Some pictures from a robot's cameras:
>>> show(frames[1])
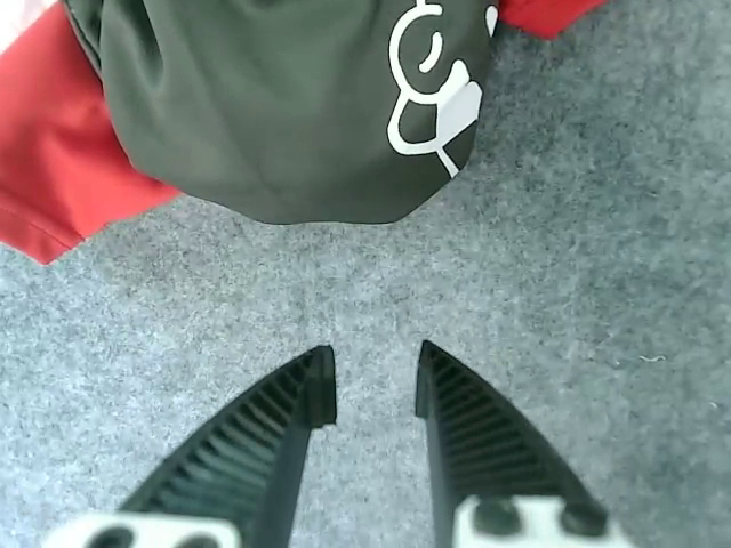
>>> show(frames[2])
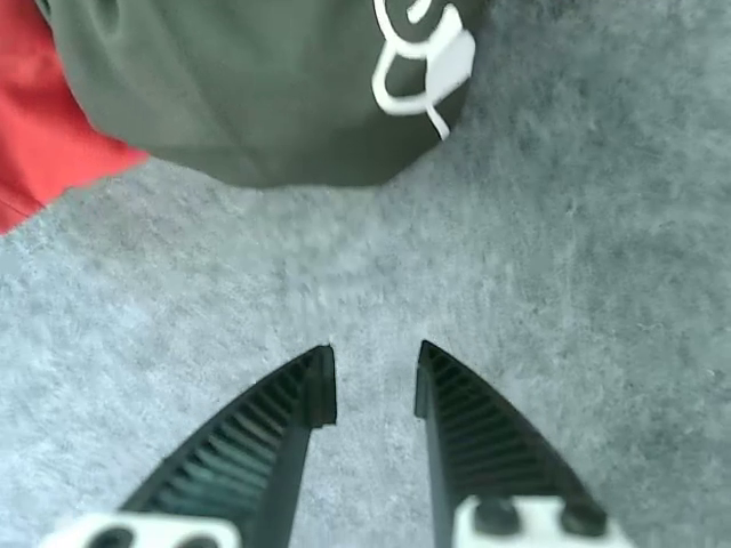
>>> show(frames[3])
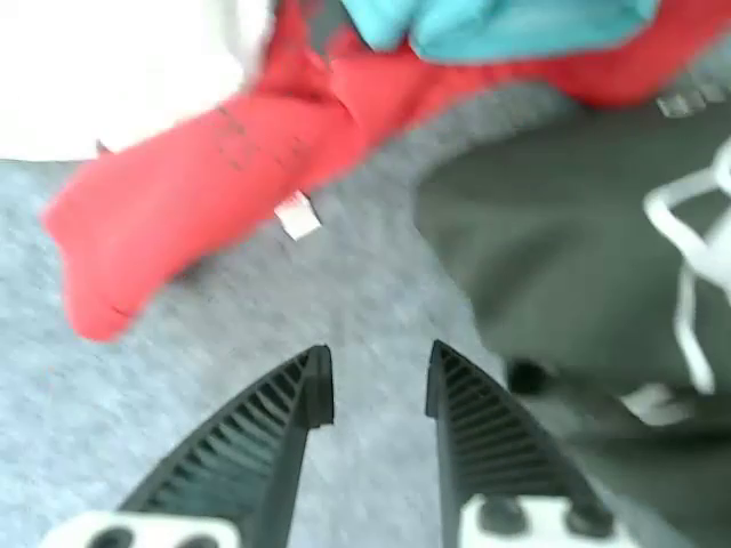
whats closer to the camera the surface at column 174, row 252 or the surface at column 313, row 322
surface at column 174, row 252
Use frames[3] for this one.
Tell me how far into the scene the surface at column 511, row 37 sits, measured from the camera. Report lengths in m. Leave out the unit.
0.180
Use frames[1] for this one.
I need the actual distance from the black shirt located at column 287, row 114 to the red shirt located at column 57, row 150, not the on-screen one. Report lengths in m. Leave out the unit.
0.082
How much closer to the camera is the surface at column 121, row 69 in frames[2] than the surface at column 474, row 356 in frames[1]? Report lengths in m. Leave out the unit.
0.078
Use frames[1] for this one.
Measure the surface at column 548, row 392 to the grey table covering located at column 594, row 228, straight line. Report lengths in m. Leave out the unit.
0.071
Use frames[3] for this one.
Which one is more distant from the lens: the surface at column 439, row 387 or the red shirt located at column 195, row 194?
red shirt located at column 195, row 194
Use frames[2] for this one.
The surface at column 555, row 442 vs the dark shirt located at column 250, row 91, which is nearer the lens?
dark shirt located at column 250, row 91
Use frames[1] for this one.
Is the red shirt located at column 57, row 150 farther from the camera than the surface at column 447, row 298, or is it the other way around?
surface at column 447, row 298
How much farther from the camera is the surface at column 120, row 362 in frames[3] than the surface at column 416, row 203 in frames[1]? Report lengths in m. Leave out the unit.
0.041
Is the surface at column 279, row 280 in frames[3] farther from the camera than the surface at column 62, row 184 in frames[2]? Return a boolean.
true
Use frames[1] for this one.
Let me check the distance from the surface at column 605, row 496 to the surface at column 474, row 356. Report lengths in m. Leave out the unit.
0.085
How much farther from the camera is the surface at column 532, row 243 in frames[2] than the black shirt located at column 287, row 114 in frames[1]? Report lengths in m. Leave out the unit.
0.046
